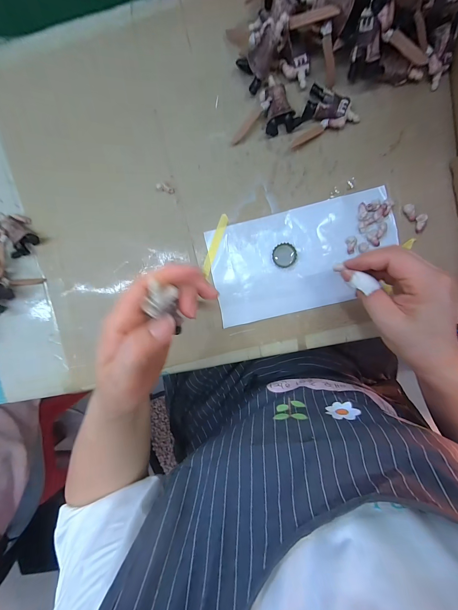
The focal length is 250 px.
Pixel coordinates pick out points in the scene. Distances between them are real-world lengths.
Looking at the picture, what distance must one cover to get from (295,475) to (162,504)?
0.123 metres

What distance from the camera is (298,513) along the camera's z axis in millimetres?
177

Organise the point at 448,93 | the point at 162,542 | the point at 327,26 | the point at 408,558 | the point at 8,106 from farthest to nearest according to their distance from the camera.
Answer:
1. the point at 8,106
2. the point at 448,93
3. the point at 327,26
4. the point at 162,542
5. the point at 408,558

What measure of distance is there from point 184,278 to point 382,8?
0.974ft

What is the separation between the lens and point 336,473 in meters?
0.197

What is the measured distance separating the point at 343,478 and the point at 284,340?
152 mm

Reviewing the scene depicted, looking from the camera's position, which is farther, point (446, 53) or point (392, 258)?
point (446, 53)

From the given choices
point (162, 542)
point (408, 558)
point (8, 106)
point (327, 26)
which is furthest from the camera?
point (8, 106)

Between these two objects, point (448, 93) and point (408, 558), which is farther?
point (448, 93)

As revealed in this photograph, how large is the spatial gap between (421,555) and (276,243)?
0.280 meters

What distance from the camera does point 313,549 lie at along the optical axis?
0.567ft

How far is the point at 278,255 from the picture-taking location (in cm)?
29.8

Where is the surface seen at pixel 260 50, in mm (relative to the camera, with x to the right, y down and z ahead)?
(32, -257, 253)

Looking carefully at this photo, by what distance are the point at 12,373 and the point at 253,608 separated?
0.389m

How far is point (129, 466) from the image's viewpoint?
0.288m

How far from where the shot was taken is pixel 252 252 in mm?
301

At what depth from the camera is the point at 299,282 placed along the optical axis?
302 millimetres

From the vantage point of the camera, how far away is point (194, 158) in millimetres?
297

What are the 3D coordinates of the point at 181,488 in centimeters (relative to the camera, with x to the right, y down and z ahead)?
(-4.5, 17.4, 23.7)

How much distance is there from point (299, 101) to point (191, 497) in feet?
1.411

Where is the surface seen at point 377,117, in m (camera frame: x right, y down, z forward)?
(0.167, -0.210, 0.280)

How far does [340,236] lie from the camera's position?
293 mm
